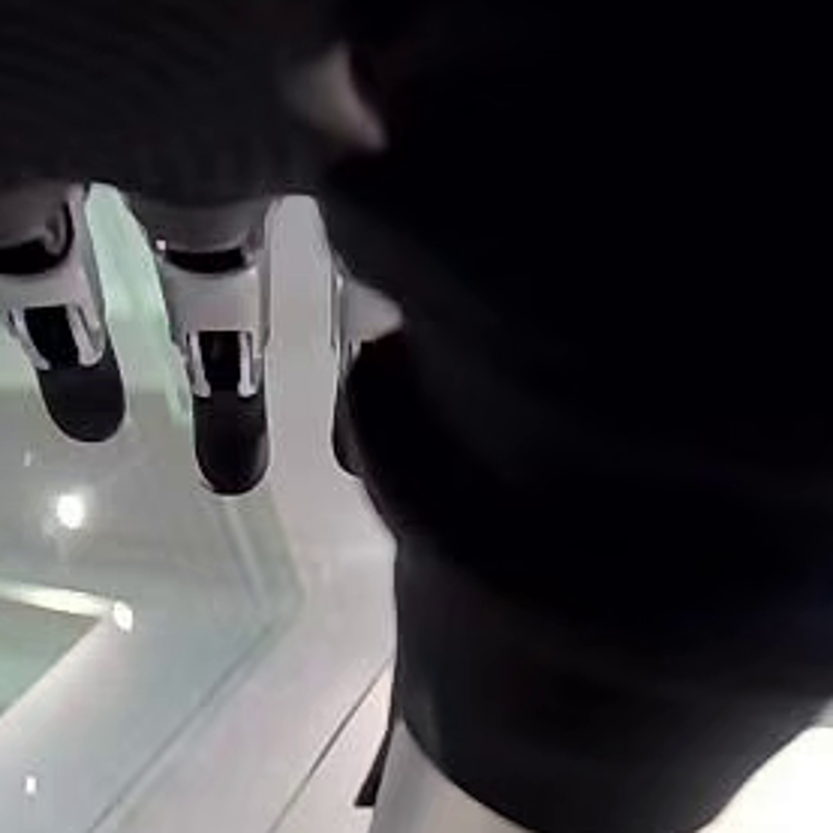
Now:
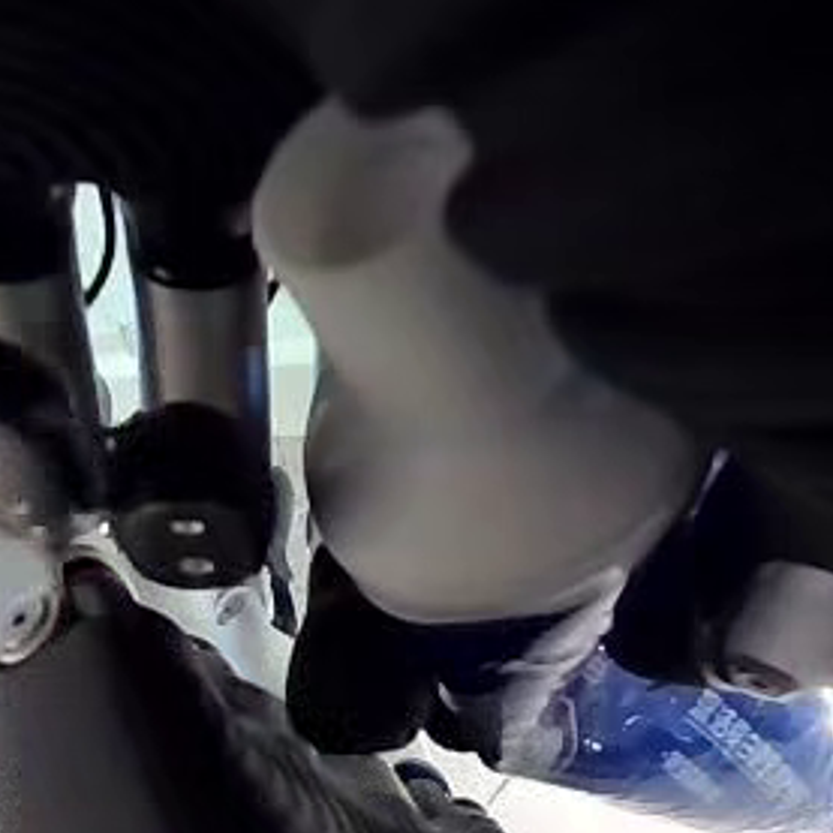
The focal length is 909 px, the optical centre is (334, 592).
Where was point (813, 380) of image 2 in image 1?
on the gripper
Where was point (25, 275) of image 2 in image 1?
on the gripper
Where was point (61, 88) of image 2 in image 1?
on the gripper
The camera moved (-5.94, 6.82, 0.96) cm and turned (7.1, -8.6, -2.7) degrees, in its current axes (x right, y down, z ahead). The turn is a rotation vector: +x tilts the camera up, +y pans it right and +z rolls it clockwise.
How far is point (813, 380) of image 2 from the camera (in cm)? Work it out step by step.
Match in image 1: it moves with the camera, so can't triangulate
Estimated depth ≈ 5.2 cm
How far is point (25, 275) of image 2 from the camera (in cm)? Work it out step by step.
Match in image 1: it moves with the camera, so can't triangulate
Estimated depth ≈ 9.3 cm
